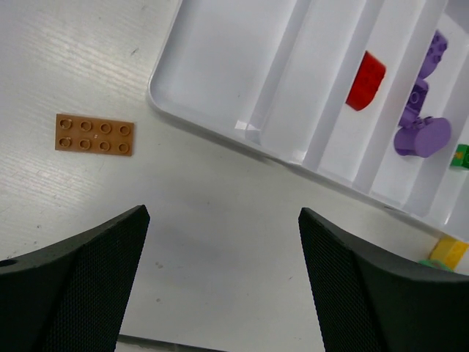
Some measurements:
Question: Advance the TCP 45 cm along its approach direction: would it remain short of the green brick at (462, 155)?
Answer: nope

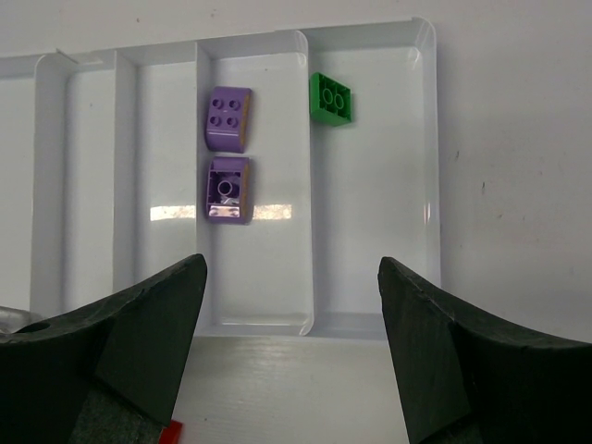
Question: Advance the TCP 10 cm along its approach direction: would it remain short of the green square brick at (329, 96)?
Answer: yep

